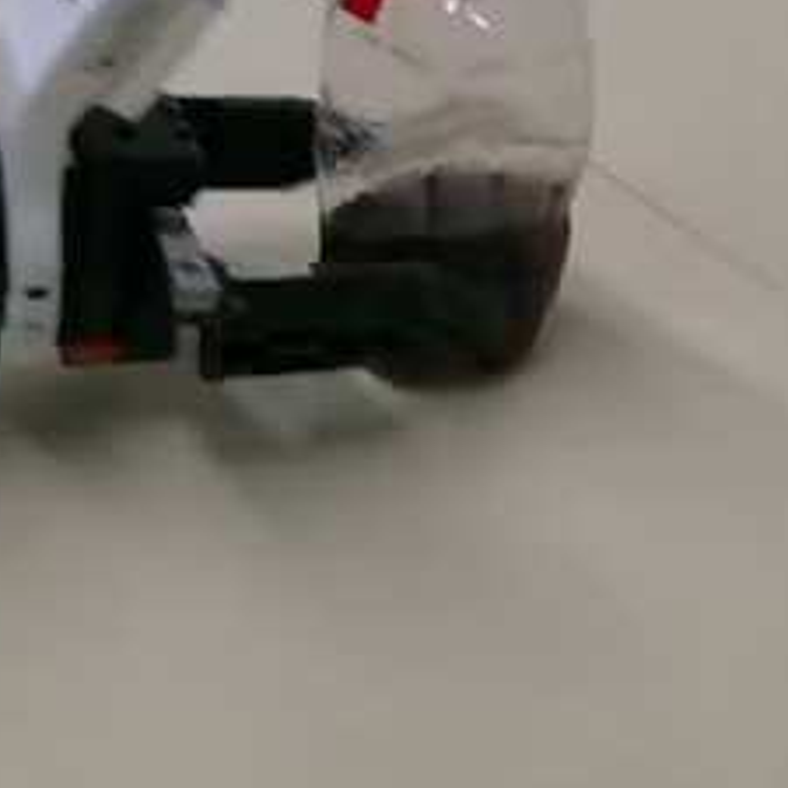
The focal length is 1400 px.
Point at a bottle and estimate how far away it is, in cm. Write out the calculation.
Pixel: (457, 50)
Endpoints: (323, 92), (590, 92)
Apparent span = 590 - 323 = 267 px
Actual span ~ 6.5 cm
Depth = focal length * actual span / apparent span = 1400 * 6.5 / 267 = 34.1 cm
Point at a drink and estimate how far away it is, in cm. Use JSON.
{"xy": [495, 232], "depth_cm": 34.7}
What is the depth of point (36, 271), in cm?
29.7
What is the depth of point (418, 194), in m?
0.343
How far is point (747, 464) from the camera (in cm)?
35.0
